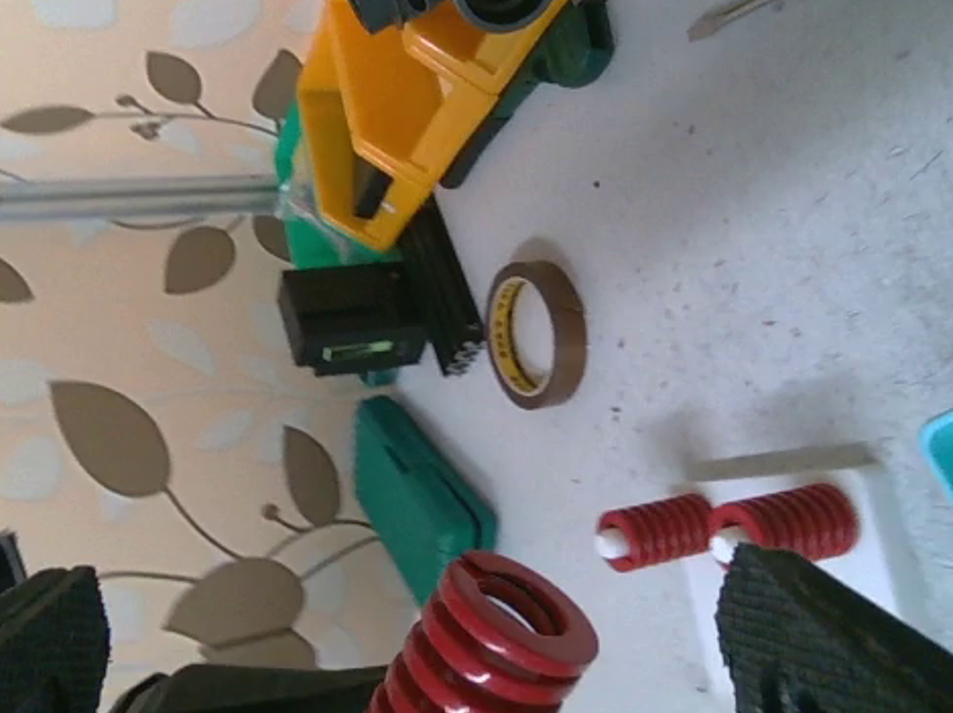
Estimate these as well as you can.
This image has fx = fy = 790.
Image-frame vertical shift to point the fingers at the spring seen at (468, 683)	down
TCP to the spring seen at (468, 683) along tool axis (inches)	0.6
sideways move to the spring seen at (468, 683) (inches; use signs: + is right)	0.4
